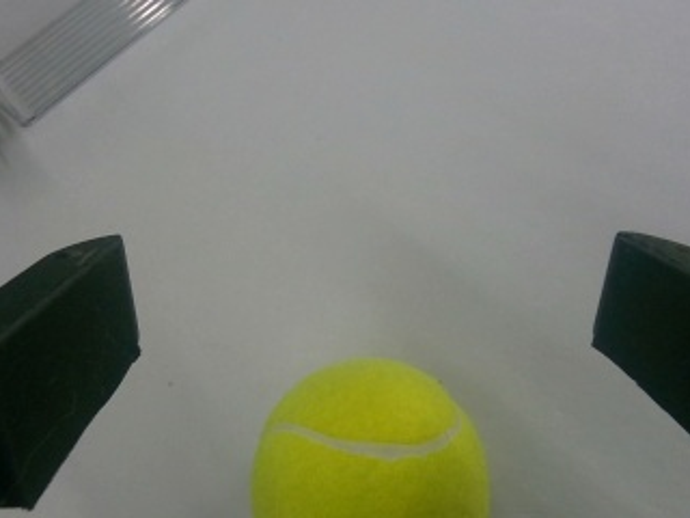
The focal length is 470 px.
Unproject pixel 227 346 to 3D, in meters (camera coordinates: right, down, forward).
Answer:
(-0.050, 0.037, 0.198)

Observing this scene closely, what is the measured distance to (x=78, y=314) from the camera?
6.9 cm

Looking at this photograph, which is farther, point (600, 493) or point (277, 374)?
point (277, 374)

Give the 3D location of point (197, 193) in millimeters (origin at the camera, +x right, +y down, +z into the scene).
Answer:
(-78, -35, 245)

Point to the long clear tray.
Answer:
[57, 55]

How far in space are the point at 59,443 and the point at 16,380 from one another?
0.042ft

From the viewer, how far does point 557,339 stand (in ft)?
0.555

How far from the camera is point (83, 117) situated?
0.996 feet

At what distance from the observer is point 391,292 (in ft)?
0.633

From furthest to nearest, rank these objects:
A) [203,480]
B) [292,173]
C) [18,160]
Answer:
[18,160]
[292,173]
[203,480]

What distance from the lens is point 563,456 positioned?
15.2 centimetres

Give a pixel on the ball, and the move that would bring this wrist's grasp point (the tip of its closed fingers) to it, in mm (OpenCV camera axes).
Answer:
[371,443], offset (1, 36, -5)

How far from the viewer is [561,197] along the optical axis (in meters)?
0.195

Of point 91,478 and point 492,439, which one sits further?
point 91,478

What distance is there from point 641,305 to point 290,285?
14.6 centimetres

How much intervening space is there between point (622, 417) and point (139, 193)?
24.4 centimetres

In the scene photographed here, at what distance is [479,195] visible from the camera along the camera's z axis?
0.671ft

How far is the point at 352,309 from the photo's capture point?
0.193 meters

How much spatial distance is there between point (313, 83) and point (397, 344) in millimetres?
160
